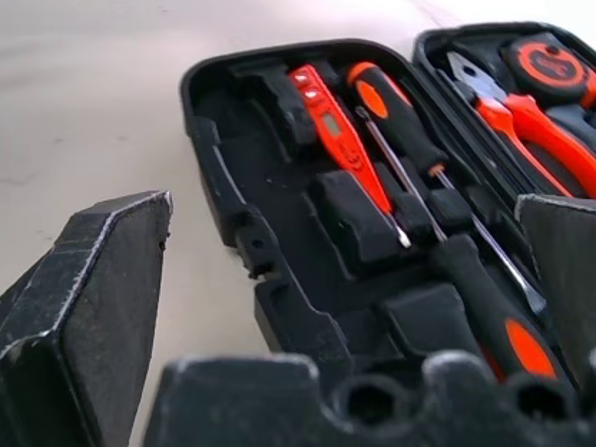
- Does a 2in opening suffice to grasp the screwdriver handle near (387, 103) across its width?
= Yes.
